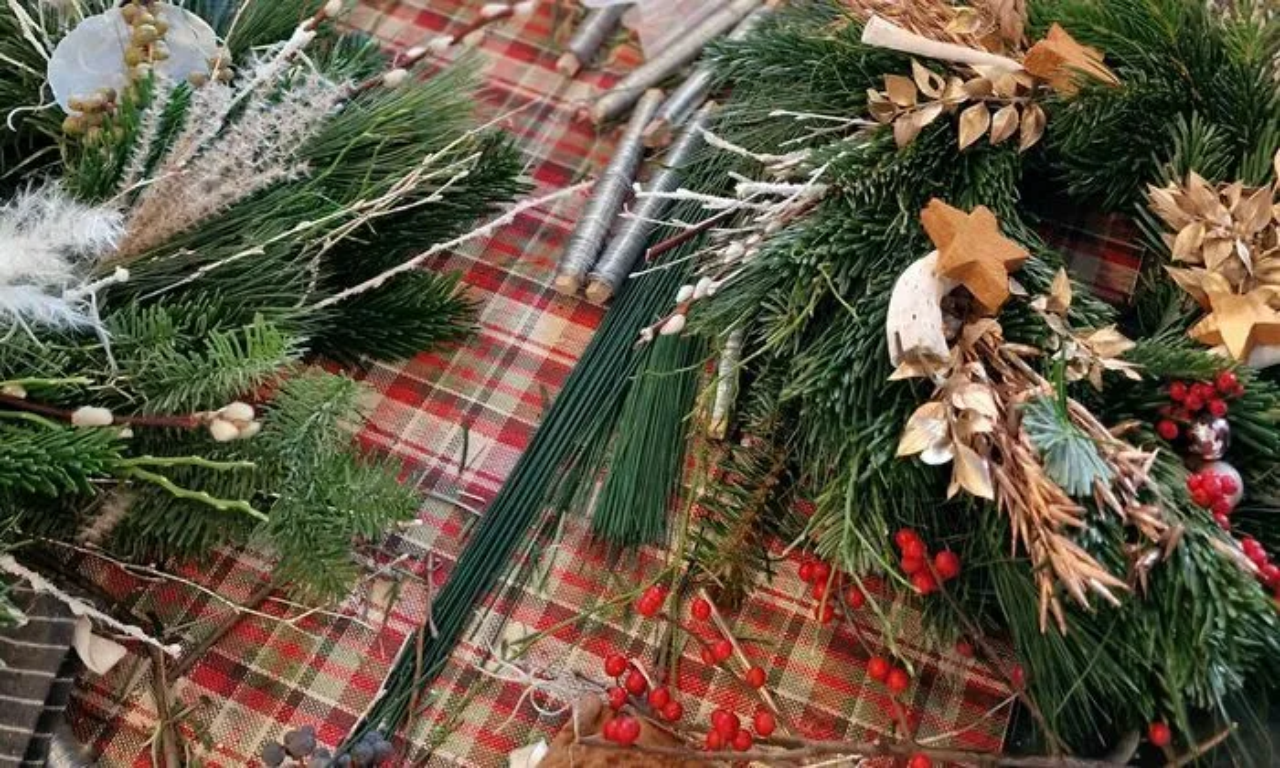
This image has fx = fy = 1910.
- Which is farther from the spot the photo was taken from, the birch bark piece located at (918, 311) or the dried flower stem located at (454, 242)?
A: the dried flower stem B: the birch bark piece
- A
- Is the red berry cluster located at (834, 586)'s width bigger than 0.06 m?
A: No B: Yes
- A
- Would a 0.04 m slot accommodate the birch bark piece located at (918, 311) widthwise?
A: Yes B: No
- A
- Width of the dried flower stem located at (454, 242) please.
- 0.004 m
